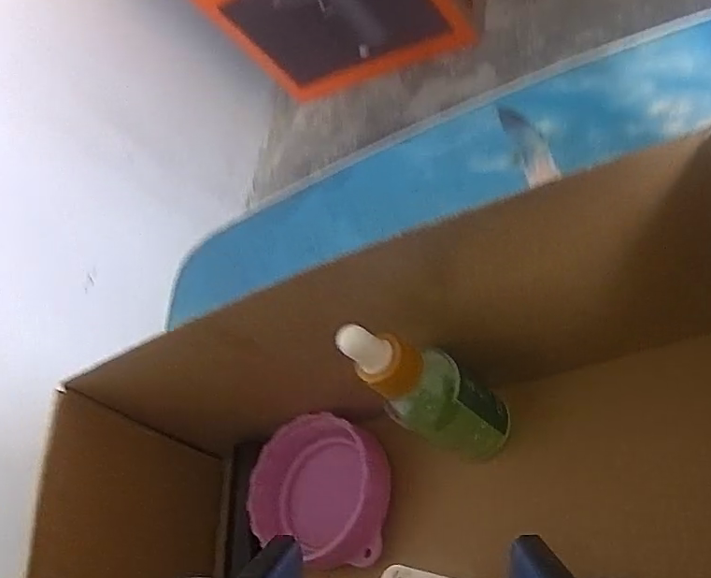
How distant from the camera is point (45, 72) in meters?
0.968

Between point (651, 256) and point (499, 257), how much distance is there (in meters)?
0.049

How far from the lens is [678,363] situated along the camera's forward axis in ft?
0.807

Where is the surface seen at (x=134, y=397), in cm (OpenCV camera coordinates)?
(-10.4, 4.8, 31.2)

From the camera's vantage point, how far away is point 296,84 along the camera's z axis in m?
1.340

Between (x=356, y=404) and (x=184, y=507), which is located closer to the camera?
(x=356, y=404)

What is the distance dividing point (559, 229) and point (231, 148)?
1.154 meters

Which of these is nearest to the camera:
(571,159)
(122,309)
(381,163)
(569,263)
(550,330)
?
(569,263)

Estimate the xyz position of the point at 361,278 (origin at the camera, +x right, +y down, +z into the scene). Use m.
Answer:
(0.002, -0.004, 0.233)

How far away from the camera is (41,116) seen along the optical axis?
37.51 inches

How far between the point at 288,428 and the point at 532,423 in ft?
0.374

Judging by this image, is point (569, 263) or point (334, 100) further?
point (334, 100)

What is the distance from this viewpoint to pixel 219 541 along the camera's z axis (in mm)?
345

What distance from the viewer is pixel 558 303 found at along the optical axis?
0.235 metres

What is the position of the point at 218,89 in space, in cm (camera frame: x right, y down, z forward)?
(-26.5, -38.7, 129.1)

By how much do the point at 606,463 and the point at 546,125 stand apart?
0.609 feet

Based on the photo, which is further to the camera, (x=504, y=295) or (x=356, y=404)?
(x=356, y=404)

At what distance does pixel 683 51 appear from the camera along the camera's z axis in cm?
32.2

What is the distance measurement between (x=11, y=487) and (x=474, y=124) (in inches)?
28.57

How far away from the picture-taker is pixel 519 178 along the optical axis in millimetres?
343

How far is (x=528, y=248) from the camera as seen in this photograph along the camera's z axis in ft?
0.697

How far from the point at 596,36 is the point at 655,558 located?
0.976 m

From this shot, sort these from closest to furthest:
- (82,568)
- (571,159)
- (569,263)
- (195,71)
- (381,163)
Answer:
(569,263) < (82,568) < (571,159) < (381,163) < (195,71)
